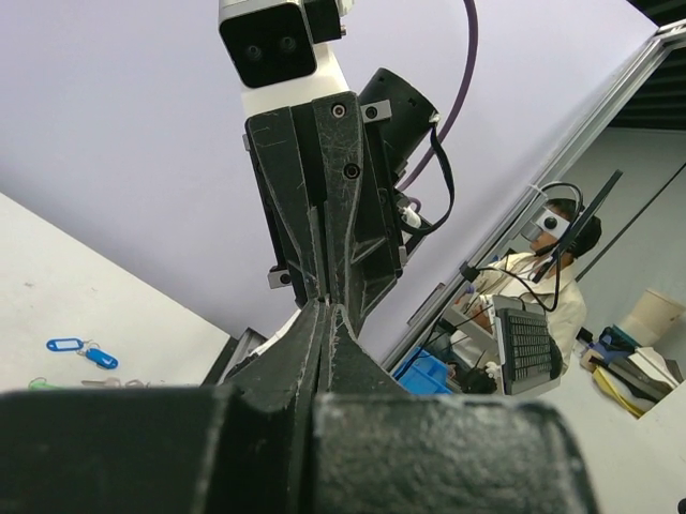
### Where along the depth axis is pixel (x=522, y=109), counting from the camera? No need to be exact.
The picture puts pixel (x=522, y=109) at a depth of 774 millimeters.

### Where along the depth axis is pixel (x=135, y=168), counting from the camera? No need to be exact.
The picture puts pixel (x=135, y=168) at a depth of 844 millimeters.

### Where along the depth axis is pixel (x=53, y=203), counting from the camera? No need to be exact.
The picture puts pixel (x=53, y=203) at a depth of 867 millimeters.

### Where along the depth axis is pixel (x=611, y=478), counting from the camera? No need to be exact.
The picture puts pixel (x=611, y=478) at a depth of 2186 millimeters.

